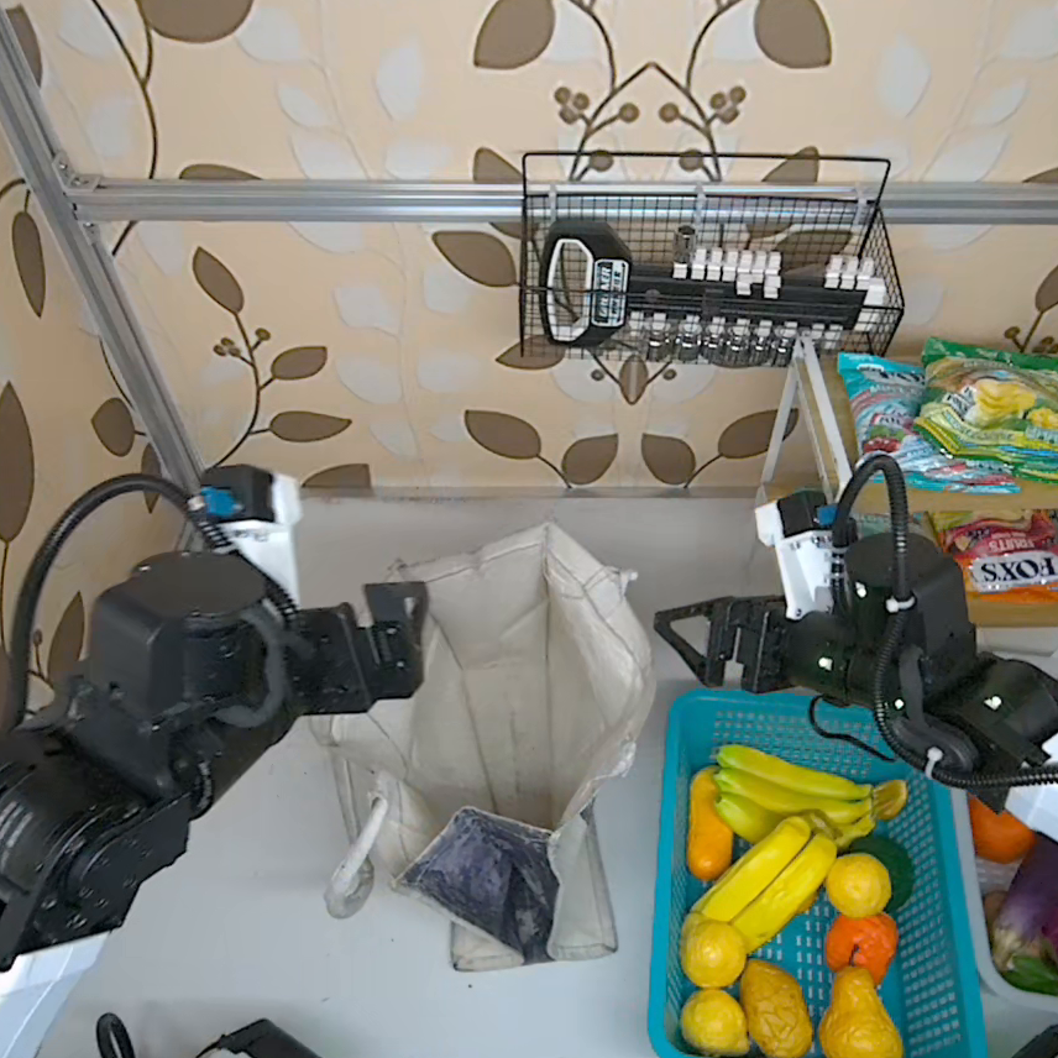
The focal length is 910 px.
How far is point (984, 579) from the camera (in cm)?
90.5
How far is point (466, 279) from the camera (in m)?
1.02
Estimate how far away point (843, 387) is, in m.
0.82
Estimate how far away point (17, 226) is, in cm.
89.6
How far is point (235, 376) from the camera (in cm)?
112.8
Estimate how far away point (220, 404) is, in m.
1.17
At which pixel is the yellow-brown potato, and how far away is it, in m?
(775, 996), 0.779 m
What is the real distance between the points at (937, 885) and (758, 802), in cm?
17.4
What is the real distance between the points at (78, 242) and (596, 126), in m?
0.55
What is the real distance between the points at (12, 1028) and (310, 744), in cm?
39.0
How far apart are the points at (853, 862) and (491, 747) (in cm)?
38.8
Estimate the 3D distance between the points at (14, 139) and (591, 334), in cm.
58.5
